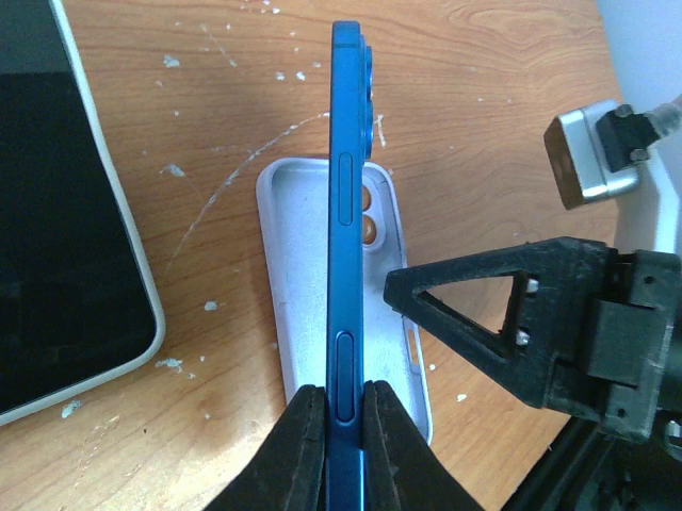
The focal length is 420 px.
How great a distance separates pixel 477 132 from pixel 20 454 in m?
0.304

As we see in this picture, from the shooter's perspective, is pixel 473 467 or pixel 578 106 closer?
pixel 473 467

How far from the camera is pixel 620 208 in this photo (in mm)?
179

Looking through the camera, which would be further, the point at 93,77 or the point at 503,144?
the point at 503,144

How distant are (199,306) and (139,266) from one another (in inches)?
1.23

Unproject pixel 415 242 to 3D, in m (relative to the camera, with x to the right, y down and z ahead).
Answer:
(0.045, -0.009, 0.245)

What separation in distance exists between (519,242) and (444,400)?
141mm

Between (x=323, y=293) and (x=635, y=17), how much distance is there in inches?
22.23

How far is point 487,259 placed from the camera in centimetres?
17.0

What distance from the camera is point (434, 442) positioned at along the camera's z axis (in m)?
0.233

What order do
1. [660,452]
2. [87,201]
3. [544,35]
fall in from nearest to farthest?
[87,201]
[660,452]
[544,35]

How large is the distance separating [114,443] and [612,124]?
0.221 m

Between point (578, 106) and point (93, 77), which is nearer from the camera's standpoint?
point (93, 77)

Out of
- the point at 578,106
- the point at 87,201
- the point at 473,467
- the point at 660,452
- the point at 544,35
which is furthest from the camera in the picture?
the point at 578,106

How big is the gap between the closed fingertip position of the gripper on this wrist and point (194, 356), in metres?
0.087

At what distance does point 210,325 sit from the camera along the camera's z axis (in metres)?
0.166

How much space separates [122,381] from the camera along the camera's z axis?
5.70 inches

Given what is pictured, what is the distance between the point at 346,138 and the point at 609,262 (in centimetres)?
11.4

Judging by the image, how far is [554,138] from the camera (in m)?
0.192

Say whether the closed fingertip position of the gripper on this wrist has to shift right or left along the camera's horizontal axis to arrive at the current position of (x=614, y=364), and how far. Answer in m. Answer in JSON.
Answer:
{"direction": "right", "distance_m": 0.091}

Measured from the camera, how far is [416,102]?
263mm

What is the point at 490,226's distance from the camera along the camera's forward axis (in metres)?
0.294

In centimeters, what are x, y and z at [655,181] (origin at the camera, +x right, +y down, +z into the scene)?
(12.4, -3.0, 16.1)

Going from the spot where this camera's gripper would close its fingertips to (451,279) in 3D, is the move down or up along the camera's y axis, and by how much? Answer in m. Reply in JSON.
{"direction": "up", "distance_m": 0.025}

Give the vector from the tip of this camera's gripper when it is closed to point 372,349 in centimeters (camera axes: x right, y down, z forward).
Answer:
(1.6, 1.2, 11.6)

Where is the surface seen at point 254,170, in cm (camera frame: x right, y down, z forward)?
(-3.7, -3.9, 18.7)

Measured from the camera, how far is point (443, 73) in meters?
0.285
